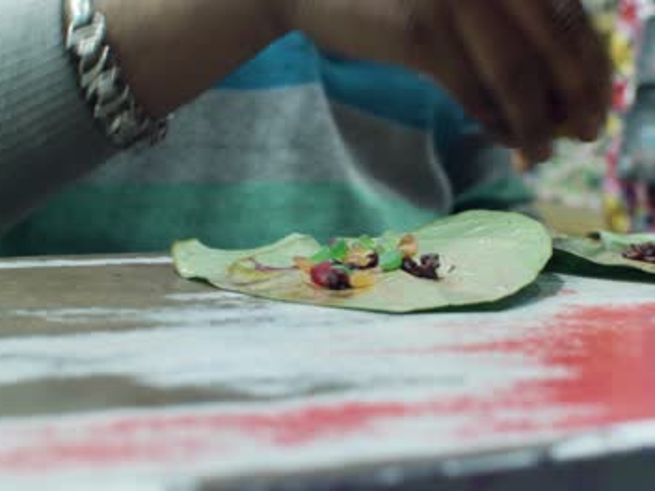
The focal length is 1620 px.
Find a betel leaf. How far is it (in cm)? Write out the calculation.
Pixel: (456, 238)
Endpoints: (185, 276), (549, 257)
Size in pixels = sqrt((549 - 185)^2 + (276 - 257)^2) = 364 px
True size ≈ 13.0 cm
Depth = focal length * true size / size in pixels = 1620 * 13.0 / 364 = 57.9 cm
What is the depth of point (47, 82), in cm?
62.5
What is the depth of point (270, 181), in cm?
84.5
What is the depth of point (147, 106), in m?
0.638
